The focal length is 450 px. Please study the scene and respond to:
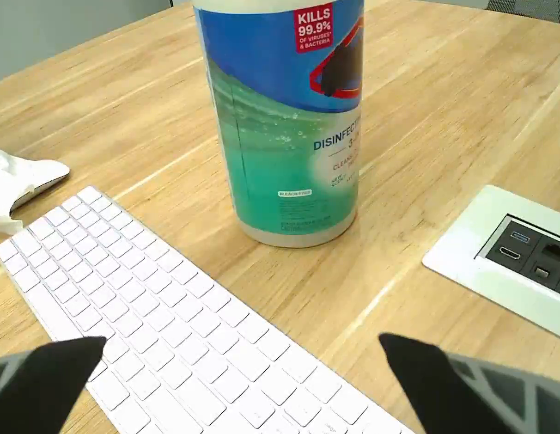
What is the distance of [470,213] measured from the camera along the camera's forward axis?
37.6 centimetres

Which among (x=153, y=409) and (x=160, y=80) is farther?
(x=160, y=80)

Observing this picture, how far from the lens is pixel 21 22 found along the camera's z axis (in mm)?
1708

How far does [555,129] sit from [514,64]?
0.540 ft

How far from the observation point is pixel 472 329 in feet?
0.964

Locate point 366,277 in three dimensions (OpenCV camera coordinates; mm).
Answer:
(65, 44, 335)

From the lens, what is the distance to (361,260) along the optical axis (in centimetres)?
34.6

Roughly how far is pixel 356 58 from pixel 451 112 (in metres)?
0.262

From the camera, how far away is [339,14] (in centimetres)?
25.1

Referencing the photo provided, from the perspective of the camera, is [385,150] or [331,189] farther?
[385,150]

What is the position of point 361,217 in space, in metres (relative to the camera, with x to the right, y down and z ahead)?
(0.070, 0.000, 0.383)

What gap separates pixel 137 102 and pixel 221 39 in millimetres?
372

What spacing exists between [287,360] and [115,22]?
214.3 centimetres

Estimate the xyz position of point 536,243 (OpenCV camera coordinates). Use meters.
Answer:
(0.200, 0.020, 0.345)

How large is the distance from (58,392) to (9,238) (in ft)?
1.206

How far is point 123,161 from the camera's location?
1.587 ft

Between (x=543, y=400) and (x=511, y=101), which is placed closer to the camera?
(x=543, y=400)

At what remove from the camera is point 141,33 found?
82.5 cm

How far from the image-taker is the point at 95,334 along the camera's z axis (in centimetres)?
30.5

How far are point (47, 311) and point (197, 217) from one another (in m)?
0.149

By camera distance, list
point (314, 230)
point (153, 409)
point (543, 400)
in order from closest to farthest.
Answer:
point (543, 400) → point (153, 409) → point (314, 230)

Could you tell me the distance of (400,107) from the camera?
517 mm

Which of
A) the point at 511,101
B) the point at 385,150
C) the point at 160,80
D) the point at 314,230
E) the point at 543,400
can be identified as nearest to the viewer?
the point at 543,400
